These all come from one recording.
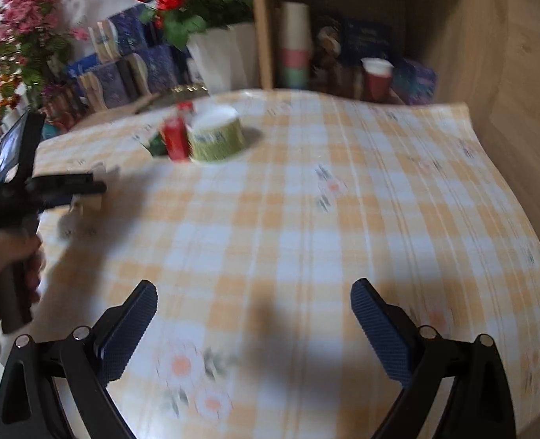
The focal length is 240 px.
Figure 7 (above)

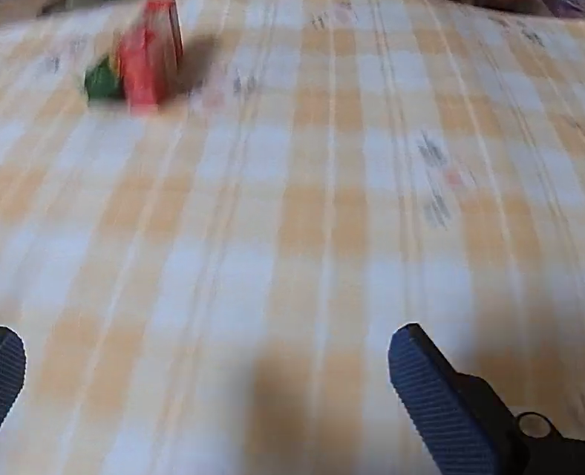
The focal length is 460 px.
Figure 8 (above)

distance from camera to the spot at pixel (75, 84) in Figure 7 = 587 mm
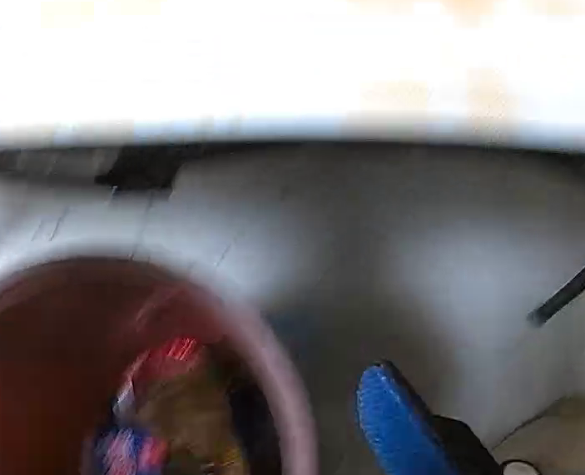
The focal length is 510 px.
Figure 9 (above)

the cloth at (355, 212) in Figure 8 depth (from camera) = 262 mm
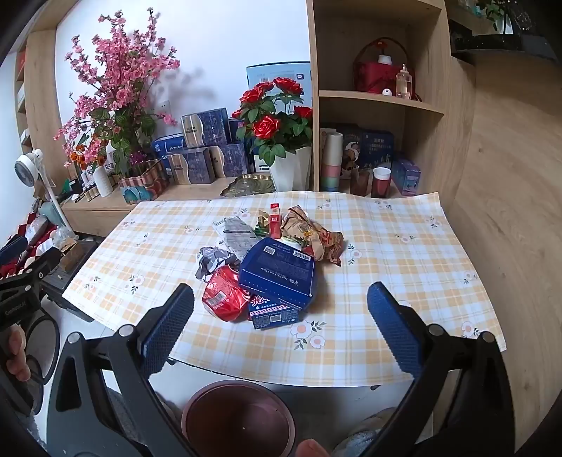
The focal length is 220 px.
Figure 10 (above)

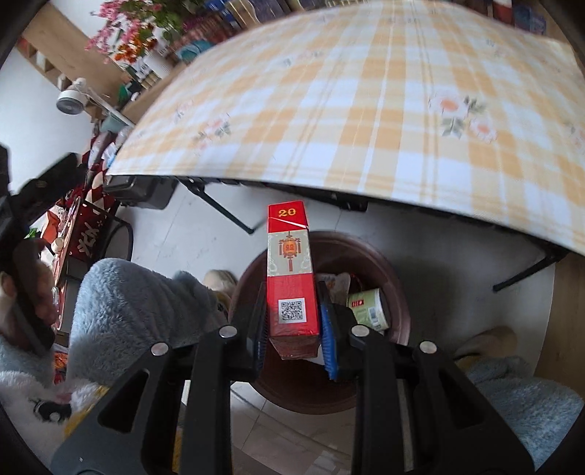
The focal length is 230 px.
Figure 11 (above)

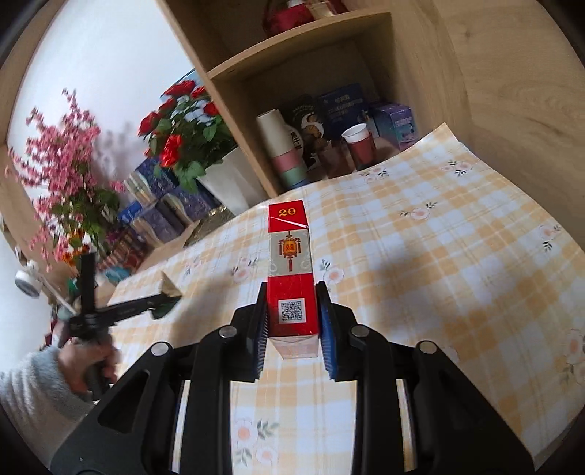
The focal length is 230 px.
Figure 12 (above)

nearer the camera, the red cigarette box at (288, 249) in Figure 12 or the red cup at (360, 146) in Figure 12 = the red cigarette box
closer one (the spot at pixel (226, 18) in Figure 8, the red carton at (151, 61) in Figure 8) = the red carton at (151, 61) in Figure 8
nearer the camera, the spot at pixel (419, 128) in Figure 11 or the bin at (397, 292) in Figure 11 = the spot at pixel (419, 128) in Figure 11
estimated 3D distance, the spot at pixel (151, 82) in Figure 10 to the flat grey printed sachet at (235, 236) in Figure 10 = 1074 mm
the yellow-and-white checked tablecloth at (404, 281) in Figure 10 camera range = 423 mm
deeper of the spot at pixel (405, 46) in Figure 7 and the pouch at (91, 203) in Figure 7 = the spot at pixel (405, 46) in Figure 7
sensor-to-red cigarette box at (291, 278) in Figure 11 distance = 112 mm
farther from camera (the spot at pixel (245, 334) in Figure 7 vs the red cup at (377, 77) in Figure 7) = the red cup at (377, 77) in Figure 7
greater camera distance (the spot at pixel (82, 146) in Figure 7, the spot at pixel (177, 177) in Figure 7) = the spot at pixel (82, 146) in Figure 7
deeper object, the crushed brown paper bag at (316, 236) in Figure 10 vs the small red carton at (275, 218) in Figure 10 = the small red carton
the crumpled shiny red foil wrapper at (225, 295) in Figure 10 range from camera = 385 mm
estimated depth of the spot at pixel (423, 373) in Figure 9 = 582 mm
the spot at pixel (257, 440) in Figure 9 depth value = 373 mm
